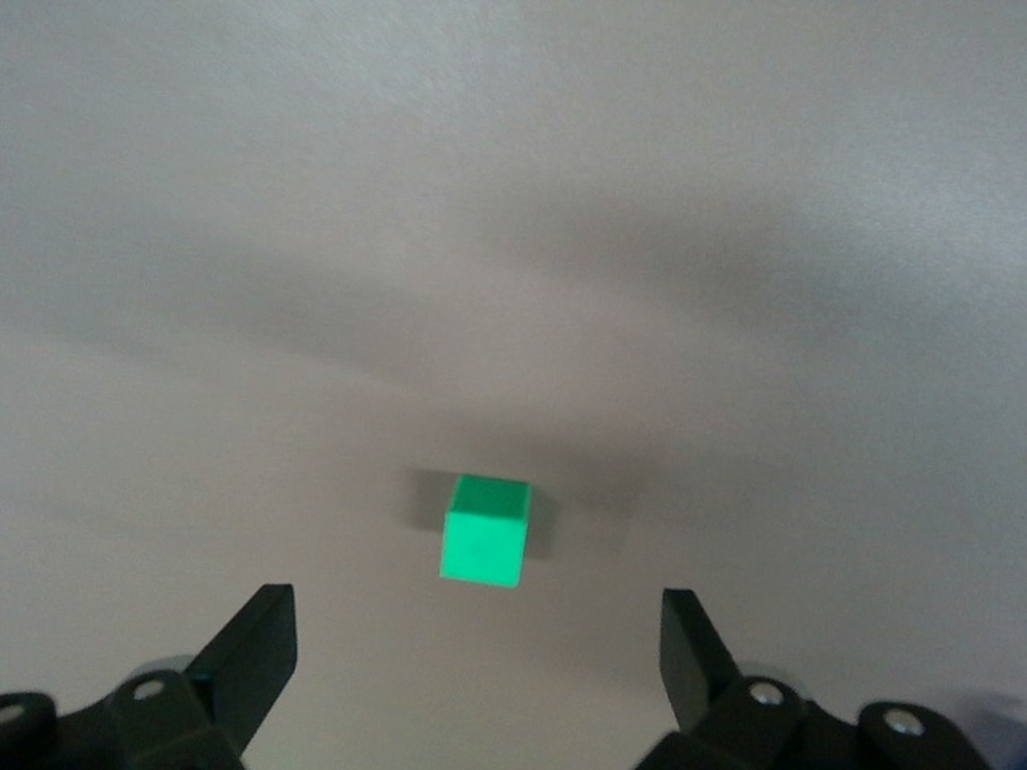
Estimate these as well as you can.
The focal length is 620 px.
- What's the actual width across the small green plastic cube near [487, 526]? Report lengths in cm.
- 3.5 centimeters.
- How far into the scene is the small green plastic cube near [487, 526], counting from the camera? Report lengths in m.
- 0.266 meters.
